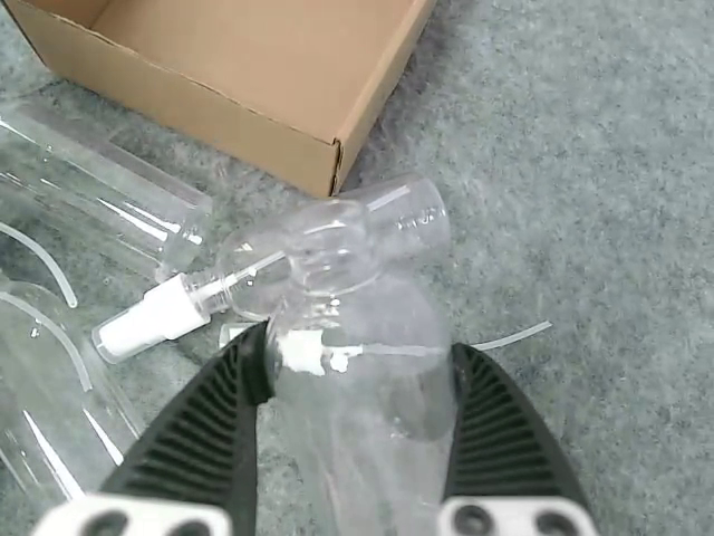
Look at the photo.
**If you measured straight from the spot at pixel column 501, row 54 to the spot at pixel column 590, row 42 with a ruler, what would you get? Tell me briefly.**
Estimated: 5.7 cm.

**Are the camera and the spot at pixel column 658, row 166 more than 20 cm apart? Write 1 for yes and 0 for no.**
1

**distance the spot at pixel column 658, row 166 and the spot at pixel column 354, row 168
Tell me briefly.**
16.6 cm

**So how far away from us is the spot at pixel column 600, row 87 in this picture? Tell me briefly.**
Roughly 28.6 cm.

